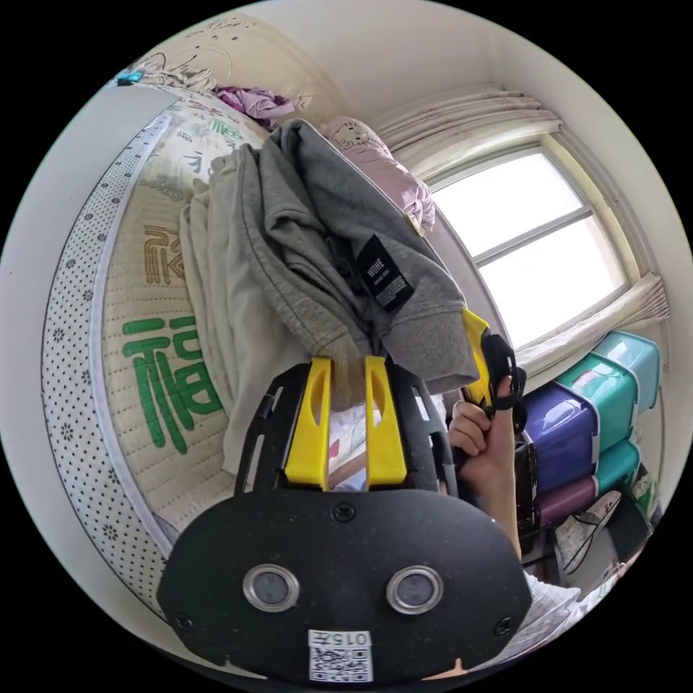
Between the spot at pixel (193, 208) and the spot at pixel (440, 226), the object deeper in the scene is the spot at pixel (440, 226).
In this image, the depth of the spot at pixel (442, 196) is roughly 1287 mm.
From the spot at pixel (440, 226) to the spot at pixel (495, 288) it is 628 mm.
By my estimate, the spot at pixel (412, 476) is 59 mm from the camera.
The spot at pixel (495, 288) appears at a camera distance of 1261 mm.
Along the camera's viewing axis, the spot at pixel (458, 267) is 1148 mm out.
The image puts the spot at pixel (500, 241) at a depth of 1167 mm.
